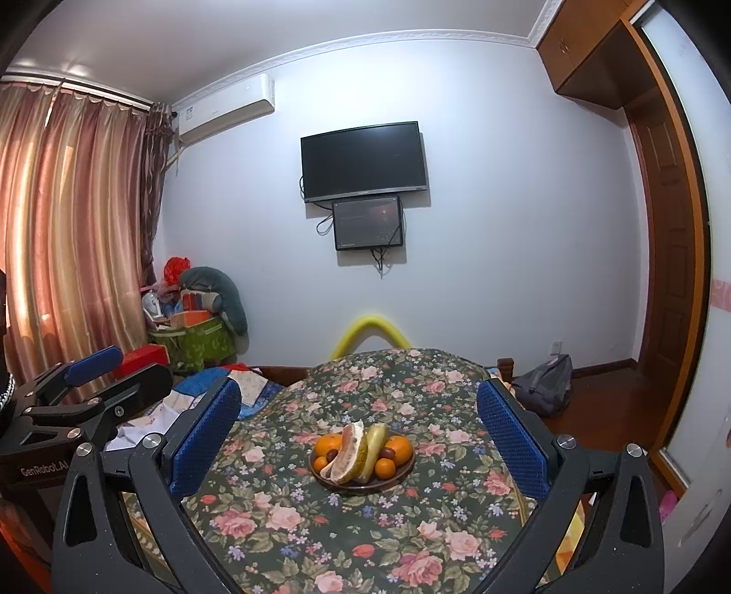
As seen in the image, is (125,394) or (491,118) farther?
(491,118)

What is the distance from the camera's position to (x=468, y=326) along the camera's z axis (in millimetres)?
1640

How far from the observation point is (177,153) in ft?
5.873

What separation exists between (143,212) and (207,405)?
2.359m

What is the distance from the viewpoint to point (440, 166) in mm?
1489

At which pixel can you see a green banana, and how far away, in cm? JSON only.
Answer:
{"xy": [373, 446], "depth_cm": 43.0}

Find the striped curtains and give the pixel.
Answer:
[68,238]

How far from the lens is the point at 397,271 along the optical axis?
5.444ft

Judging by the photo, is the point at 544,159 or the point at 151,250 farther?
the point at 151,250

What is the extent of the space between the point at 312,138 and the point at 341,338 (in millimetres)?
1284

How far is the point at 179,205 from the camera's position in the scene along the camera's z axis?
6.122 feet

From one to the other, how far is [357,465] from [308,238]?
4.978 ft

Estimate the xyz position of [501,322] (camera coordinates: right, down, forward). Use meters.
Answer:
(0.902, 0.122, 1.596)

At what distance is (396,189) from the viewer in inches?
59.11

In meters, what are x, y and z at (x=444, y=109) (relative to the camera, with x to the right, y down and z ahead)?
(0.545, -1.210, 1.402)

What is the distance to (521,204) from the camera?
1.434 meters

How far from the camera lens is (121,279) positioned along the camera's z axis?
1402mm

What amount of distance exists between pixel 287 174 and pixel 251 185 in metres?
0.283

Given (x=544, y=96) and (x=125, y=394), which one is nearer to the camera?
(x=125, y=394)
